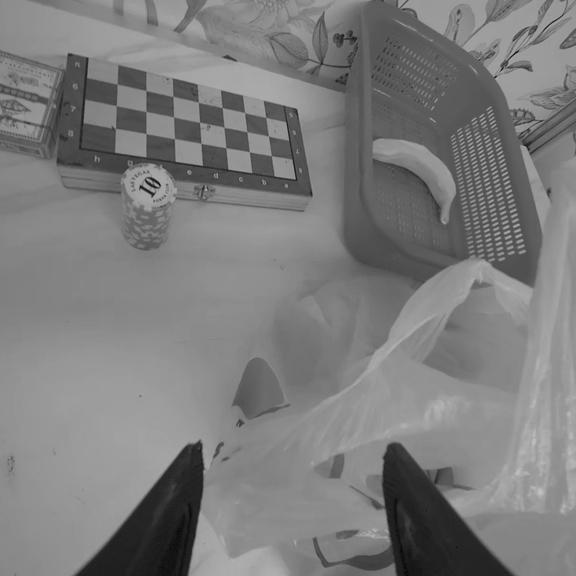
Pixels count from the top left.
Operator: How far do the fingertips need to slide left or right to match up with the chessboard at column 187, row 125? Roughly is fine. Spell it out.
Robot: left: ten centimetres
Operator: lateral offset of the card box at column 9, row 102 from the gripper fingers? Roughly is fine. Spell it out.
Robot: left: twenty-four centimetres
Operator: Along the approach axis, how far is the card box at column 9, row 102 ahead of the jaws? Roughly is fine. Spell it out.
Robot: twenty-five centimetres
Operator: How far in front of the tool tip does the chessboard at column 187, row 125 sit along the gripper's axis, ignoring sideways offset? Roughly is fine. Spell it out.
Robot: thirty centimetres
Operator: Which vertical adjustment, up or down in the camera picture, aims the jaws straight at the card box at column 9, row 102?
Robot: up
